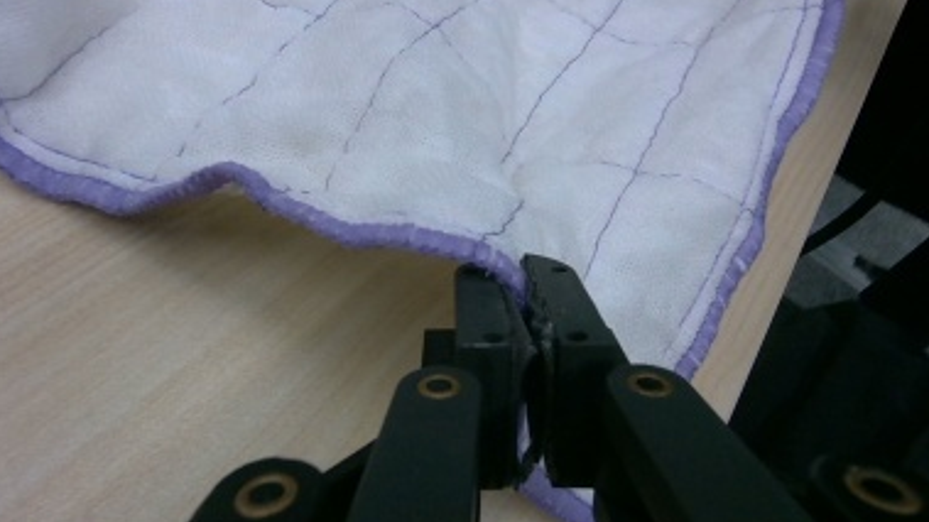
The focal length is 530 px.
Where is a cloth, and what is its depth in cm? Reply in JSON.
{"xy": [481, 116], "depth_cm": 16.6}
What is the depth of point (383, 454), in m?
0.057
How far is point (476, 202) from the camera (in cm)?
12.5
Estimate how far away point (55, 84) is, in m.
0.139
